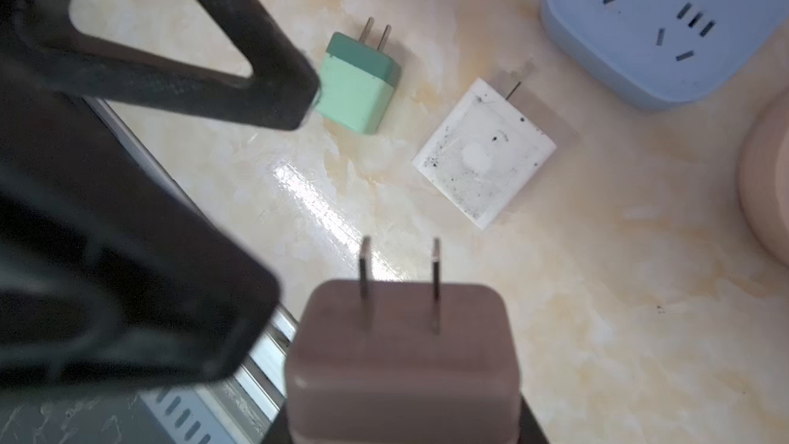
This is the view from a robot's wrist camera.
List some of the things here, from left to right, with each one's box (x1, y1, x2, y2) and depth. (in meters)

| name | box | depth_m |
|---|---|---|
| green charger plug | [316, 18, 401, 134] | 0.228 |
| white charger plug | [413, 79, 555, 228] | 0.207 |

